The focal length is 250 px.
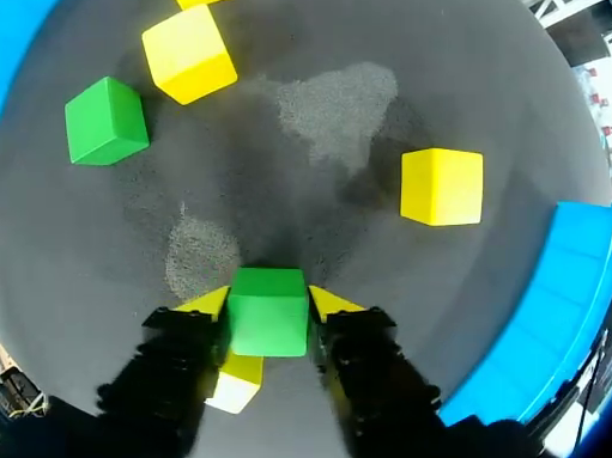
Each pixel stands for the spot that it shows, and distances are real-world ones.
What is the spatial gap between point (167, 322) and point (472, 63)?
0.193 m

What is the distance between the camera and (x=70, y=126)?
6.6 cm

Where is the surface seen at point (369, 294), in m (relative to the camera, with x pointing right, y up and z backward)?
(0.032, -0.033, -0.121)

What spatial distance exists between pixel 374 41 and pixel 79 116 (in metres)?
0.141

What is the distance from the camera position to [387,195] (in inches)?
4.38

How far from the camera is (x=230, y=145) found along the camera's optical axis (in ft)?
0.333

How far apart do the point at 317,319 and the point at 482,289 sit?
0.116 m

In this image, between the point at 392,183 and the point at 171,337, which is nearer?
the point at 171,337

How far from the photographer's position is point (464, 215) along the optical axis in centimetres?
8.5

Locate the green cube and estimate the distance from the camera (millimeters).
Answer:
[268, 310], 88 millimeters

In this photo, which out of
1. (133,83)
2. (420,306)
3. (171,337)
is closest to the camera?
(171,337)

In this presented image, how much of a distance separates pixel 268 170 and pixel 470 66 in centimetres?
13.1

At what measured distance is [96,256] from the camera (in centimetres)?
10.7

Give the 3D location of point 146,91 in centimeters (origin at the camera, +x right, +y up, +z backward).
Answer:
(-7.7, 6.6, -9.2)

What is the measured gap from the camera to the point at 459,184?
0.270ft

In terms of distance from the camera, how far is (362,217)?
0.112 m

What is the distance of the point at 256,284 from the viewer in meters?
0.096

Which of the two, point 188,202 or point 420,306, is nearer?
point 188,202
